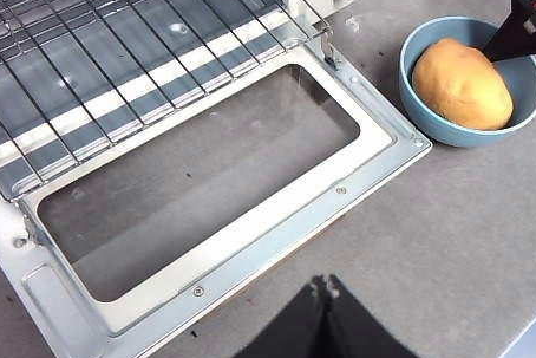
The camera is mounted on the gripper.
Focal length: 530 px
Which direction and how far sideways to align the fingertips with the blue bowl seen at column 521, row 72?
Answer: Right 16.8 centimetres.
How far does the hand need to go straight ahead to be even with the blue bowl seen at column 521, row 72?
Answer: About 36.1 centimetres.
